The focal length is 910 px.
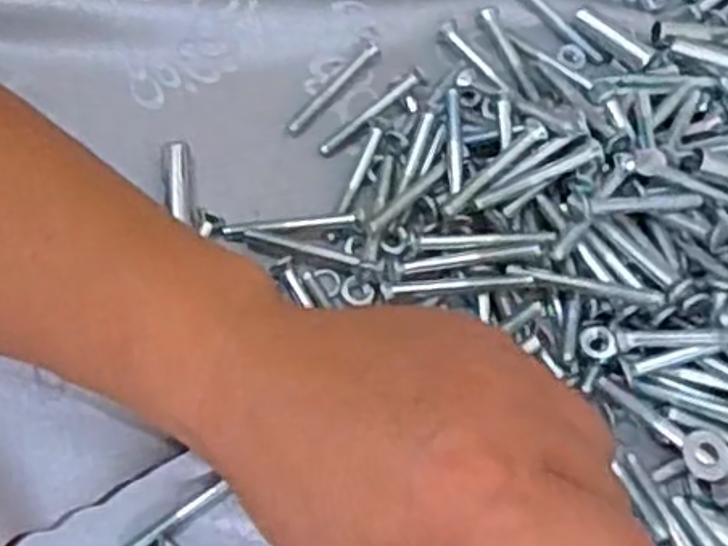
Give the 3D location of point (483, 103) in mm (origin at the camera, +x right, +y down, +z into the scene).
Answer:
(51, -74, 396)

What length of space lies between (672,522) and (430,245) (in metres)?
0.125

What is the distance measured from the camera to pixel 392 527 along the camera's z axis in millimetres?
253

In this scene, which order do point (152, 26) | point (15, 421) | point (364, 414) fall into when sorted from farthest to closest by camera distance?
point (152, 26), point (15, 421), point (364, 414)

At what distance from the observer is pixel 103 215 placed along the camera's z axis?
29.1 centimetres

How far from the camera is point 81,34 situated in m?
0.372

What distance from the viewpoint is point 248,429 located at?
10.45 inches

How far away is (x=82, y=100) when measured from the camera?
36.8cm

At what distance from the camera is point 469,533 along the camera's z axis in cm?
24.8

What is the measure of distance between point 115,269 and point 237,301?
0.039 meters

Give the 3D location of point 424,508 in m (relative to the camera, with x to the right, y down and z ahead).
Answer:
(0.014, 0.059, 0.249)

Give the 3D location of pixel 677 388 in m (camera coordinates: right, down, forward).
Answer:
(0.112, 0.040, 0.356)

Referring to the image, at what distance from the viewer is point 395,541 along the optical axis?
257 mm

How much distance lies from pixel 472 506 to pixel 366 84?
0.674 feet

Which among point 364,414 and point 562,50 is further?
point 562,50

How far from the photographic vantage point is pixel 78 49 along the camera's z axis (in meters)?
0.371

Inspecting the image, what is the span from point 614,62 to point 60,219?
0.855 ft

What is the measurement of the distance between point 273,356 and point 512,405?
6.8 cm

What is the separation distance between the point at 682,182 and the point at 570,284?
6.5 cm

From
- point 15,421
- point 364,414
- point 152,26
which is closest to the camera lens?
point 364,414

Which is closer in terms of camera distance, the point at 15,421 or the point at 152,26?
the point at 15,421

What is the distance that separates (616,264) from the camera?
362 millimetres
